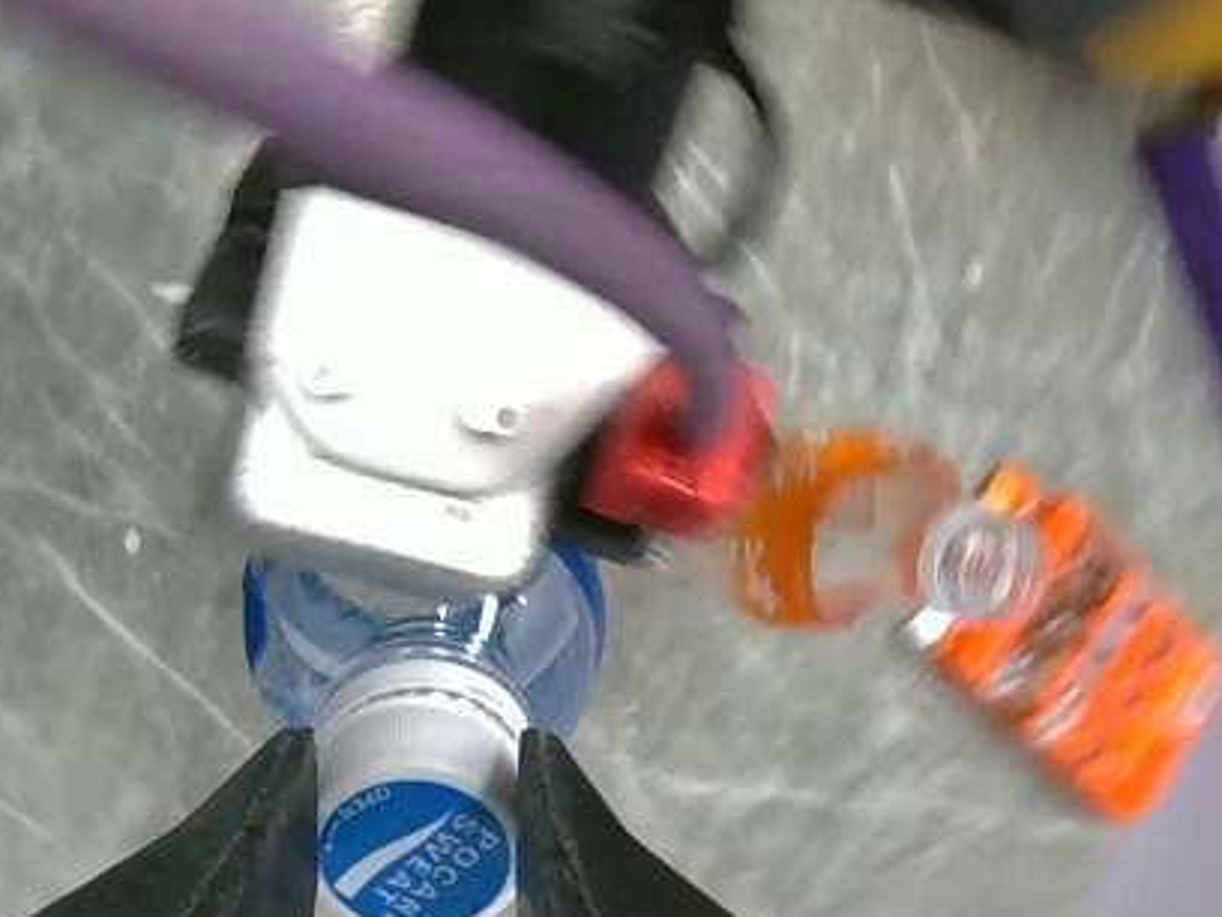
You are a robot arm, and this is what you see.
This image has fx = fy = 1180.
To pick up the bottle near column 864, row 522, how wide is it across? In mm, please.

77mm.

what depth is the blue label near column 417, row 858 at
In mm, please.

139mm.

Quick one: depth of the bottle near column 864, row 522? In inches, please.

12.2in.

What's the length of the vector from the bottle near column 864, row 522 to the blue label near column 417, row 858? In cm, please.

21.2cm.

